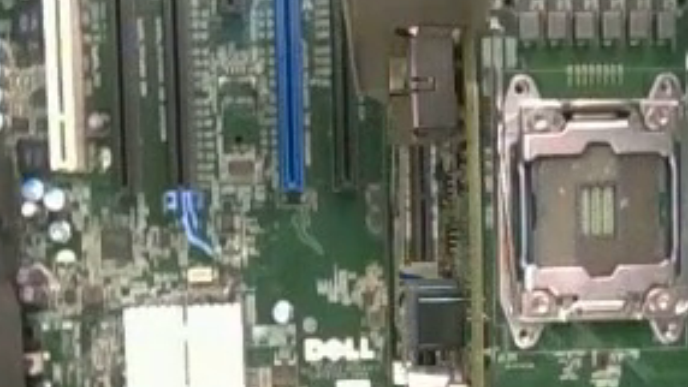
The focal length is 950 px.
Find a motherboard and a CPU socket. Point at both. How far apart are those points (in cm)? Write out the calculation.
Motherboard: pixel (244, 282), depth ≈ 36.1 cm
CPU socket: pixel (597, 174), depth ≈ 36.1 cm
Offset across the image ≈ 14.1 cm
Depth offset = 36.1 - 36.1 = 0.0 cm
Straight-line distance = √(offset across the image² + depth offset²) = √(14.1² + 0.0²) = 14.1 cm
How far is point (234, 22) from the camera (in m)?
0.353
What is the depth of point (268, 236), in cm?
36.0
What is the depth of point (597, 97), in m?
0.360
